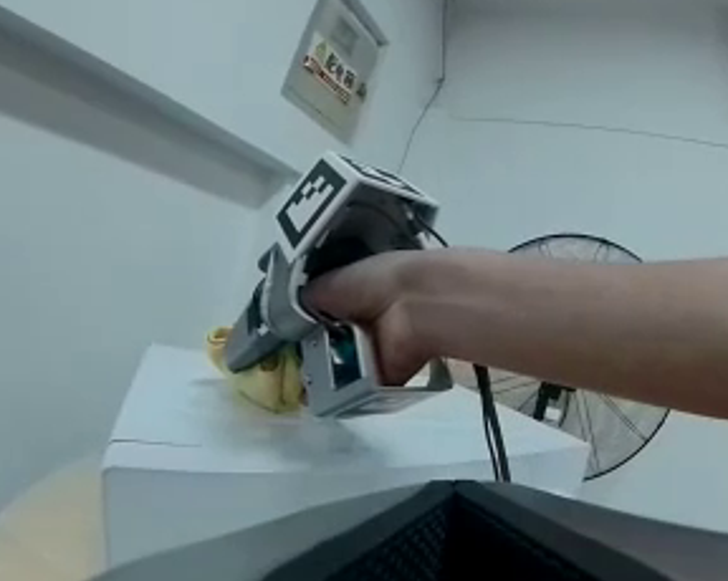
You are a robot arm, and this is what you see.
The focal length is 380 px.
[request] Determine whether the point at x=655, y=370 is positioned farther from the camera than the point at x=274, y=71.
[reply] No
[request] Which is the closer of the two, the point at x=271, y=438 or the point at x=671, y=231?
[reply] The point at x=271, y=438
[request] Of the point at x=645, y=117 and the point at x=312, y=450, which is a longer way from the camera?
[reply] The point at x=645, y=117
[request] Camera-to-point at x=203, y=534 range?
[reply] 21.0 cm
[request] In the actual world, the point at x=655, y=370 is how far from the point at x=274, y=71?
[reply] 132.9 cm
